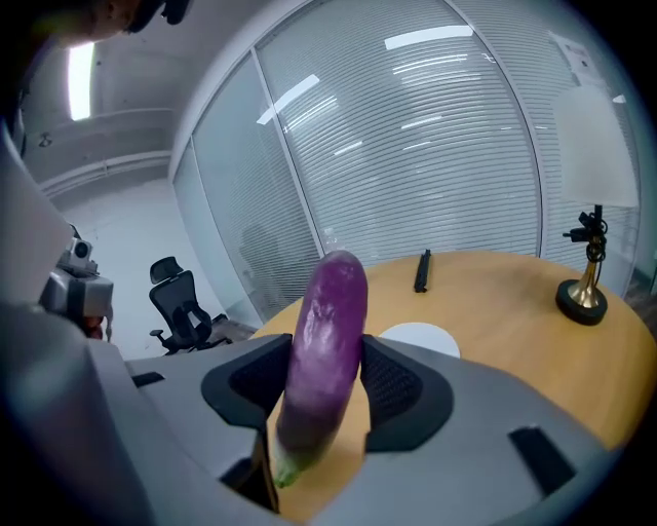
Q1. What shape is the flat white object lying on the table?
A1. It looks round, like a disc, though part of it is hidden.

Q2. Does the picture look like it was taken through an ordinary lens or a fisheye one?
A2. A fisheye lens

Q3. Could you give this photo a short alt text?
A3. A robotic gripper holds a purple eggplant over a wooden table in an office-like room.

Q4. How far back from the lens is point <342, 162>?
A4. Point <342, 162> sits 24.8 inches from the camera.

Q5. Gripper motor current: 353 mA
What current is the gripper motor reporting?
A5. 353 mA

